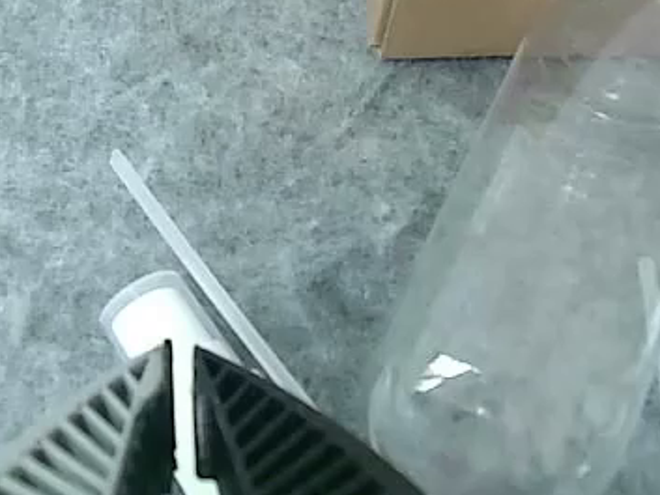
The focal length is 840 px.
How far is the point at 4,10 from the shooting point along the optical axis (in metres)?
0.18

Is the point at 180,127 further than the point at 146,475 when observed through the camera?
Yes

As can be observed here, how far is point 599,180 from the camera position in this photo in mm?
162

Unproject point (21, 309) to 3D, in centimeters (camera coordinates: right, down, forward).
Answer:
(-5.8, 1.2, 15.6)

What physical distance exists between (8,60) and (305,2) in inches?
2.53

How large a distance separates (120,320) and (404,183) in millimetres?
61

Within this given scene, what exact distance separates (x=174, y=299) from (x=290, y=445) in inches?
2.06

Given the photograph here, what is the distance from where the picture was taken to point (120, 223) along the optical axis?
162mm

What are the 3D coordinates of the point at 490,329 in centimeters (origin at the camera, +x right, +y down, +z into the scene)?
(2.9, 1.5, 15.2)

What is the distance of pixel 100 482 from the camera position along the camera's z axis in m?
0.10

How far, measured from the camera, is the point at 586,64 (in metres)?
0.17

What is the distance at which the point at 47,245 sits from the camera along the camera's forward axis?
16.1cm

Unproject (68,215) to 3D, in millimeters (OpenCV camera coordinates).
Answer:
(-52, -6, 164)

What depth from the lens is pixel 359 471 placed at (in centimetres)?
10.1

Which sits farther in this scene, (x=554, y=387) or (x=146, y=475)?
(x=554, y=387)

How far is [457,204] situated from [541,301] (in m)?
0.02

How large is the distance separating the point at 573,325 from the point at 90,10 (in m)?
0.12

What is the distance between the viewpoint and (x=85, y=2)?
0.18m

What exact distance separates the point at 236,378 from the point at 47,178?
0.229 feet

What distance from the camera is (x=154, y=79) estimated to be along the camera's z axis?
6.86 inches

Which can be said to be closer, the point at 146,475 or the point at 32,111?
the point at 146,475
